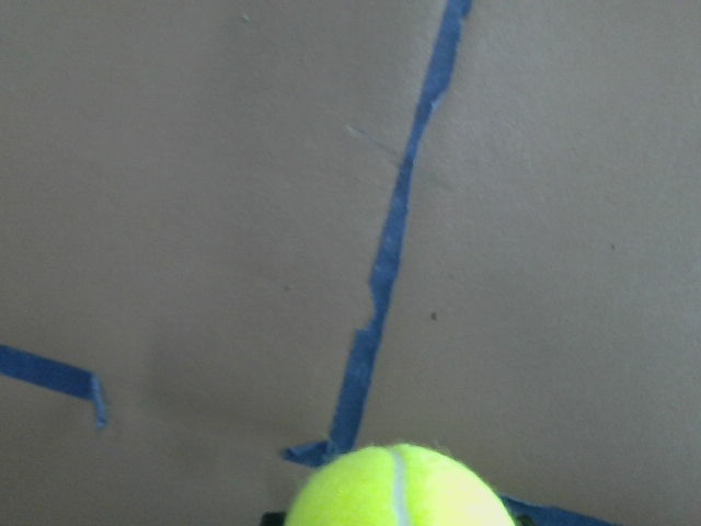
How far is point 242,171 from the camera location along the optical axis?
0.196 meters

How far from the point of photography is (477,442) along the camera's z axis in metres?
0.181

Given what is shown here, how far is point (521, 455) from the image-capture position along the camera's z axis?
0.593 feet

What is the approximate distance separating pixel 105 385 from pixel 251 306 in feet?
0.192

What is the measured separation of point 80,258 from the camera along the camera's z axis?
0.621 ft

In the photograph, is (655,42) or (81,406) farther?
(655,42)

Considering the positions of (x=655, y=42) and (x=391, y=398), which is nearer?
(x=391, y=398)

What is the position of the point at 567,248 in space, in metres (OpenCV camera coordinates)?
(0.083, -0.005, 0.194)

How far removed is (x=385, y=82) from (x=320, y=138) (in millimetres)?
35

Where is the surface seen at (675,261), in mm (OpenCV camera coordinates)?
(124, 0, 194)

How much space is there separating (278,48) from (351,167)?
2.27 inches

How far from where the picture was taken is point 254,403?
182 millimetres

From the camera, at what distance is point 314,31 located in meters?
0.206

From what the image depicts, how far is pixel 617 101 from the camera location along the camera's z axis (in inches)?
8.01

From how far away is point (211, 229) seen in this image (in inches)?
7.56

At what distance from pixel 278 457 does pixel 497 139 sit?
0.145m

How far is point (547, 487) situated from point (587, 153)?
126 mm

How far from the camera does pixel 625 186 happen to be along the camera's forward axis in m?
0.198

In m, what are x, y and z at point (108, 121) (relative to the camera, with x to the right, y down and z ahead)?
(-0.095, -0.055, 0.198)

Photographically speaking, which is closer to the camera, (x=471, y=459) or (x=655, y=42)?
(x=471, y=459)

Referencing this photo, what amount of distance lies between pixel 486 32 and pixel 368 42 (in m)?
0.049
